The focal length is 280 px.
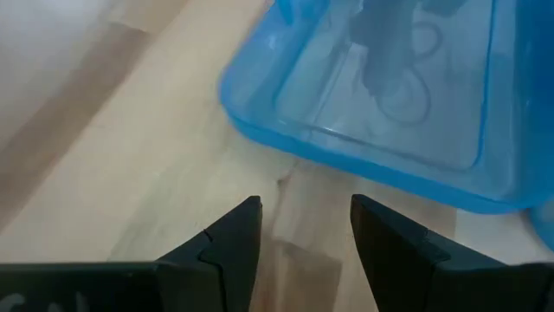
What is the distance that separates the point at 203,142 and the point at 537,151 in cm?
16.8

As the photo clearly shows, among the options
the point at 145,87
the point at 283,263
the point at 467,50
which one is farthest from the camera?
the point at 467,50

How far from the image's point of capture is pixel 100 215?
12.2 cm

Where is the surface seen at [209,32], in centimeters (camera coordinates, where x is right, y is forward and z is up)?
(-4.4, 17.5, 7.9)

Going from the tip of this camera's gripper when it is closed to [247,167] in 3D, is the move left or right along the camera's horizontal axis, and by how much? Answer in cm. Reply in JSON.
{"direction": "left", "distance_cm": 2.6}

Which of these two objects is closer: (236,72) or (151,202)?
(151,202)

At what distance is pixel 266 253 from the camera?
0.12 m

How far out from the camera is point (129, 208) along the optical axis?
0.407 ft

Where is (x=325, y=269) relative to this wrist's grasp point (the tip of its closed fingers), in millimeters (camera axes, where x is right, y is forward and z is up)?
(9, 9, -28)

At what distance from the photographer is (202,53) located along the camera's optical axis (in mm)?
167

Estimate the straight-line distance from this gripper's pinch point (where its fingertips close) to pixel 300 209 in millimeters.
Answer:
20

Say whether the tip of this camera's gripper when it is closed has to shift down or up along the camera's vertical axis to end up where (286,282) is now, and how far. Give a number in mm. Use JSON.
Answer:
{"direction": "down", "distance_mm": 32}

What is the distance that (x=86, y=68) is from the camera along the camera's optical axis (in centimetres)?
15.7

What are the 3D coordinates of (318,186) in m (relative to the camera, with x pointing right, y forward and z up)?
(0.019, 0.134, -0.013)

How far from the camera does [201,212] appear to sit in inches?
4.94

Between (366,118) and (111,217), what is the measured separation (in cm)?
13.3

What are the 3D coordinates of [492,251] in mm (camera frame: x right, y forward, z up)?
(96, 125, -42)

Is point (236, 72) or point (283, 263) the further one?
point (236, 72)

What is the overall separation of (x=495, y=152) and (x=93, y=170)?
7.89 inches

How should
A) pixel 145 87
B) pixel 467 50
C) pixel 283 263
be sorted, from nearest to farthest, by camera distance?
pixel 283 263 < pixel 145 87 < pixel 467 50

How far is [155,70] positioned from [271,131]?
3.20 inches

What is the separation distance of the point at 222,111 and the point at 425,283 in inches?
4.77

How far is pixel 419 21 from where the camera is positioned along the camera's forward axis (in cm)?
19.1

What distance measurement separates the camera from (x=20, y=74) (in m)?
0.15

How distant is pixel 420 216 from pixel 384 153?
0.111ft

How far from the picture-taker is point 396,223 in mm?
79

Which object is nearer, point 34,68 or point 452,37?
point 34,68
